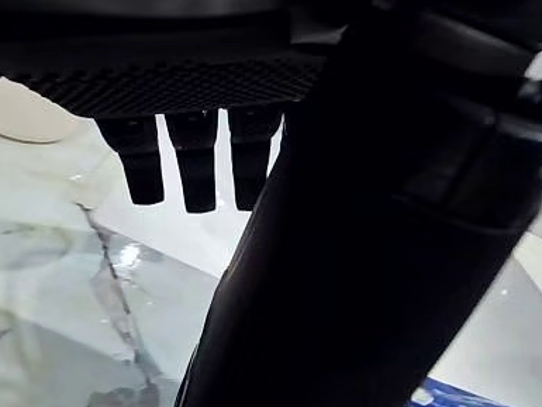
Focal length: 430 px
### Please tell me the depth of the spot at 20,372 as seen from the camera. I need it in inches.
Approximately 6.5 inches

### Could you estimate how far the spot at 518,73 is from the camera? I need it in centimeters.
Approximately 4.7 centimeters

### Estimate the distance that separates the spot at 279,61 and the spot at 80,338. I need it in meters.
Approximately 0.141 meters

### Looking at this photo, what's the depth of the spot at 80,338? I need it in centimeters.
Approximately 15.9 centimeters

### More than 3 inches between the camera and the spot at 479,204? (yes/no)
No

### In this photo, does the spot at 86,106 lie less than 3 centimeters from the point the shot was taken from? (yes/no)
No

